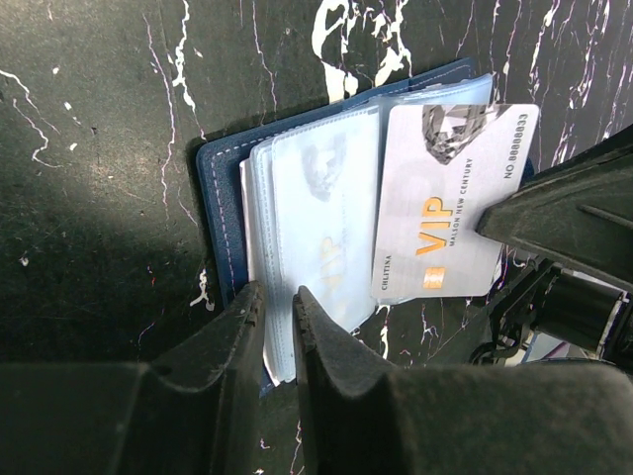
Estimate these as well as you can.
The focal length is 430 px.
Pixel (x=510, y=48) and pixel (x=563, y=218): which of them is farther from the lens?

Pixel (x=510, y=48)

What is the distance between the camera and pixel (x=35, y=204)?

About 9.4 centimetres

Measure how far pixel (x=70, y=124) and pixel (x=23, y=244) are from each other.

About 3.0 centimetres

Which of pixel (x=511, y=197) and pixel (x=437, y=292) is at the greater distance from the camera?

Pixel (x=437, y=292)

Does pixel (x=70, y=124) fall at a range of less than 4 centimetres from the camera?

No

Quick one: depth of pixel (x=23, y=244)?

About 9.4 centimetres

